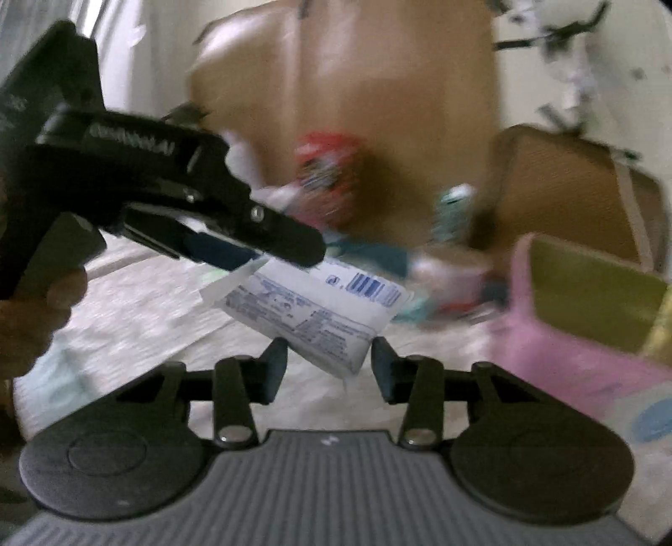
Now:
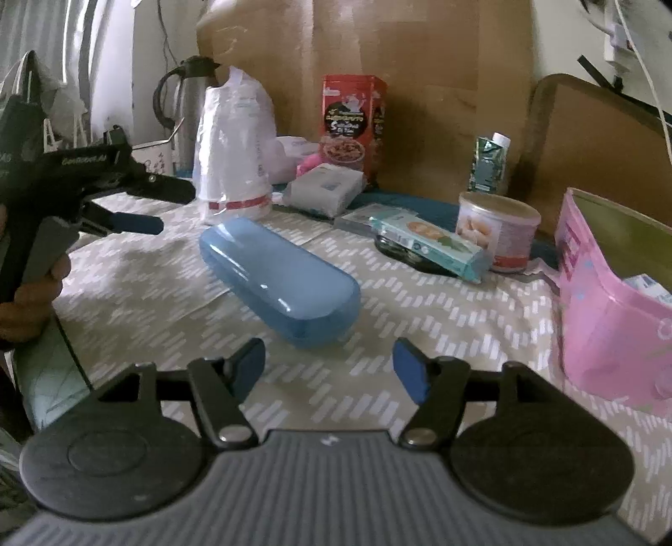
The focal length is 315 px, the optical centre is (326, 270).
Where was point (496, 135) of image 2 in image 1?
[463, 185]
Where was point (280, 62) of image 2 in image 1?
[265, 113]
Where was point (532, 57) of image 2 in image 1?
[497, 109]
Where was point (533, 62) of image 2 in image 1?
[498, 113]
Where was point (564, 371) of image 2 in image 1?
hidden
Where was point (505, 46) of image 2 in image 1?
[472, 101]
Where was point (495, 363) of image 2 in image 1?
hidden
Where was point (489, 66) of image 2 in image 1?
[456, 120]
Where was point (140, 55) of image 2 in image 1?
[135, 95]
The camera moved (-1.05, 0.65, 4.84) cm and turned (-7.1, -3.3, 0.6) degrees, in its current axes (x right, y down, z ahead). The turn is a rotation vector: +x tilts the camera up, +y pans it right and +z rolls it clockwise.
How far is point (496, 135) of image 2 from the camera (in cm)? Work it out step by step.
In image 1: (463, 185)
Lens distortion: too large to triangulate
Depth by eye ≈ 38.8 cm
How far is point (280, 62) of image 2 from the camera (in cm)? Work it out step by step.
In image 1: (265, 113)
Lens distortion: too large to triangulate
Depth by eye ≈ 56.5 cm
